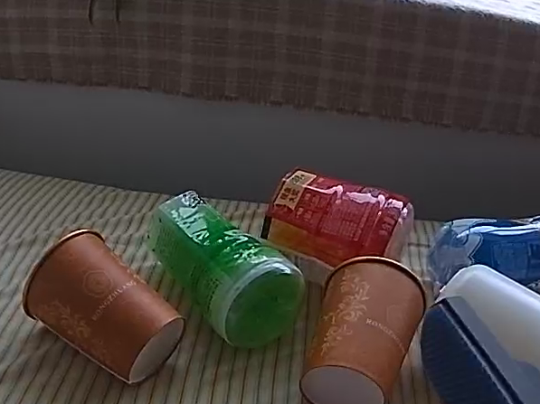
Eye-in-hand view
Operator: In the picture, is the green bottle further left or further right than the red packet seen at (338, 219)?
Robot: Left.
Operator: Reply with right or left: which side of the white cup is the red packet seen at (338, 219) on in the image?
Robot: Left.
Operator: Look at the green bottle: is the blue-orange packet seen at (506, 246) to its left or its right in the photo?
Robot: Right.
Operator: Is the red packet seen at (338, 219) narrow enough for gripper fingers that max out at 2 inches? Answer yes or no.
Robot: No.
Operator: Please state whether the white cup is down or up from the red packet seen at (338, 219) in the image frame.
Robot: Down.
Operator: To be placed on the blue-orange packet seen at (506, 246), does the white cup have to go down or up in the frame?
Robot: Up.
